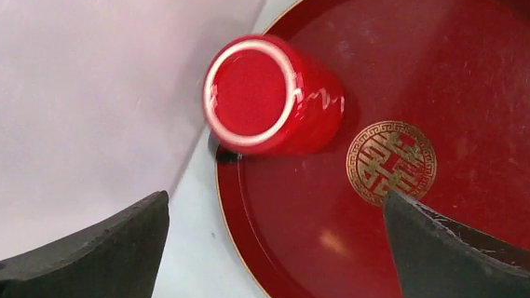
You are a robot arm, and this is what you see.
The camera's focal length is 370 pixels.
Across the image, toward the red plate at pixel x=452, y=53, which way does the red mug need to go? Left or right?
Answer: Right.
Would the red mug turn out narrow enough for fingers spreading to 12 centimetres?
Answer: Yes.
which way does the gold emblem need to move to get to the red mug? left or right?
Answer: Left.
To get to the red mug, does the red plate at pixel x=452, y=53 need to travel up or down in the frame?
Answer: Down.
